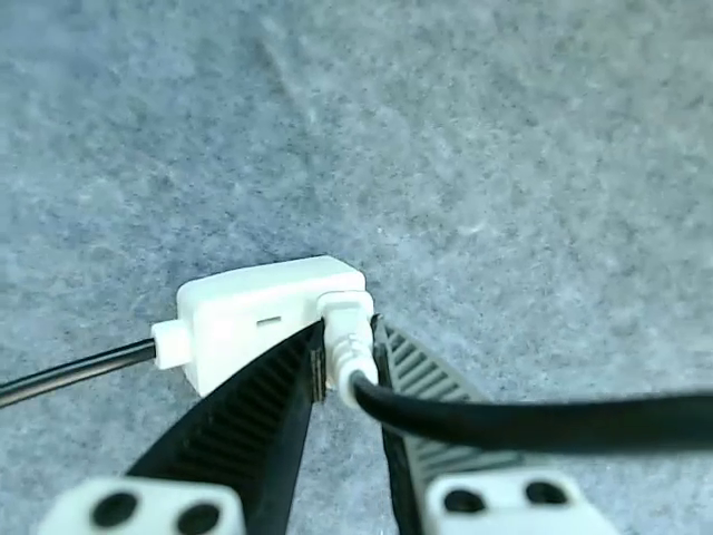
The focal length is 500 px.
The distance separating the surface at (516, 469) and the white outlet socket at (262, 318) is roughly 8 cm.
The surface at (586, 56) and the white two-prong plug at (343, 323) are 10 cm apart.
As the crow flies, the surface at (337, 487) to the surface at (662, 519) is 15 cm.
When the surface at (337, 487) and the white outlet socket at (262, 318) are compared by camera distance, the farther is the surface at (337, 487).
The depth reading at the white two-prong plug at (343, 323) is 12 cm.
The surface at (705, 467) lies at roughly 21 cm from the camera.
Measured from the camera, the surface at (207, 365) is 13 cm away.
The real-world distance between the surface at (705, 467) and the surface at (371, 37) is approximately 22 cm.
